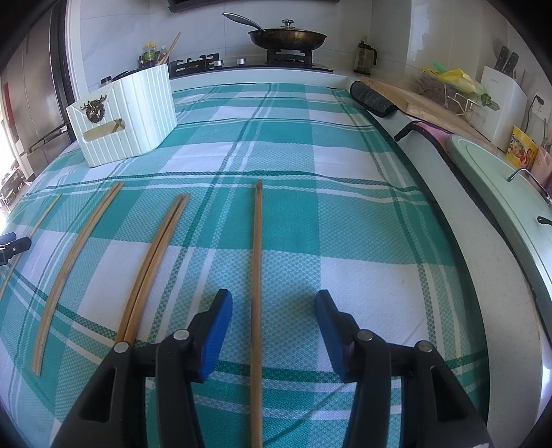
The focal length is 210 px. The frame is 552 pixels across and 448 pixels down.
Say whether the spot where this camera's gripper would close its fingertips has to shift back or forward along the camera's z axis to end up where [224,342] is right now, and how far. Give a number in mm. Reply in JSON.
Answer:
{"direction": "back", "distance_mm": 24}

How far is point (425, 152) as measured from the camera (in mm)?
170

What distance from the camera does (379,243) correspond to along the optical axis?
146mm

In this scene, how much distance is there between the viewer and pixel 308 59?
598 mm

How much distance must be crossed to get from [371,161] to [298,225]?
14.4 cm

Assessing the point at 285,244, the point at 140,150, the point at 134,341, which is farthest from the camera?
the point at 140,150

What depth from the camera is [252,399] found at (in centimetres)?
8.4

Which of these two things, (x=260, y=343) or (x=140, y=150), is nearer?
(x=260, y=343)

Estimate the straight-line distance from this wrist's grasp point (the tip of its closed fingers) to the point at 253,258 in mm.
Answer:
29

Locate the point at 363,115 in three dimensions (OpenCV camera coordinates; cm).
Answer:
(17.8, -24.2, 33.8)

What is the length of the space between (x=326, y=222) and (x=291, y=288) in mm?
62

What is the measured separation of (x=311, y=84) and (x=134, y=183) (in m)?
0.575

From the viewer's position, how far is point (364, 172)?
207mm

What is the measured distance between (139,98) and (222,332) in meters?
0.287

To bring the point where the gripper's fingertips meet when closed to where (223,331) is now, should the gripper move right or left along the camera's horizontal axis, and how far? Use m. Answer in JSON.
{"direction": "left", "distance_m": 0.025}

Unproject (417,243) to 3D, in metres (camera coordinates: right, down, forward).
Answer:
(0.118, 0.004, 0.144)

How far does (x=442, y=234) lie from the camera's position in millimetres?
148

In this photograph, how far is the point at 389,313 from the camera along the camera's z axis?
0.112 m

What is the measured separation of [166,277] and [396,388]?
16.1 cm

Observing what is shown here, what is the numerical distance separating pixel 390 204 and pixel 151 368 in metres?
0.210

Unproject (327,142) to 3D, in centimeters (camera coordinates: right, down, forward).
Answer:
(7.2, -12.4, 25.0)

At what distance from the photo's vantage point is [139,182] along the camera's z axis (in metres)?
0.202

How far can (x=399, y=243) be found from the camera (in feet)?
0.477

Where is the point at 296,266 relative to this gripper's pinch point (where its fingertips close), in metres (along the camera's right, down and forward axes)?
(0.014, -0.018, 0.007)

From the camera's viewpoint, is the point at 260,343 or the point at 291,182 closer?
the point at 260,343

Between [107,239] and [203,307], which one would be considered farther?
[107,239]

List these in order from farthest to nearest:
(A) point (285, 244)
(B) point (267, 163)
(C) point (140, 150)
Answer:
1. (C) point (140, 150)
2. (B) point (267, 163)
3. (A) point (285, 244)
